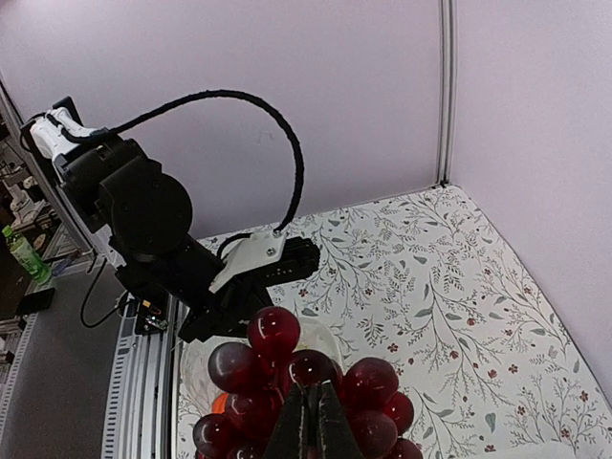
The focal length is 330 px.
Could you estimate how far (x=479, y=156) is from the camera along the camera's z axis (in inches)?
26.28

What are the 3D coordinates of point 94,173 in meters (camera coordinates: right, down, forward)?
(-0.187, -0.047, 0.242)

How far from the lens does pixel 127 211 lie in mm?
194

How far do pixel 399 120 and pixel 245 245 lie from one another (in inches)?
23.82

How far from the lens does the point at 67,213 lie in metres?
0.703

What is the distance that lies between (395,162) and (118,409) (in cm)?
84.5

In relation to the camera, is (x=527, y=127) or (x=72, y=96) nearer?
(x=527, y=127)

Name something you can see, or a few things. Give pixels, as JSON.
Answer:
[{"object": "grapes", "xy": [287, 378]}]

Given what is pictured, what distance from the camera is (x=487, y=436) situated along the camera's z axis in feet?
1.170

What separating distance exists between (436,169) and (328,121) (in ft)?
1.152

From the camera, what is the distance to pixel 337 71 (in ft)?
2.115

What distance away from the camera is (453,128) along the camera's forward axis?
74.9cm

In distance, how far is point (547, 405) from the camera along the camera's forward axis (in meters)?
0.360

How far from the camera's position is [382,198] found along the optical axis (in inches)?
34.26

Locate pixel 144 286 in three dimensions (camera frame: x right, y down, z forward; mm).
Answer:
(-332, 120, 603)

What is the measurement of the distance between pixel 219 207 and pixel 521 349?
0.738 m

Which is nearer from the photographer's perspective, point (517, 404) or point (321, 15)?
point (517, 404)

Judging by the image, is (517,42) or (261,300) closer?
(261,300)
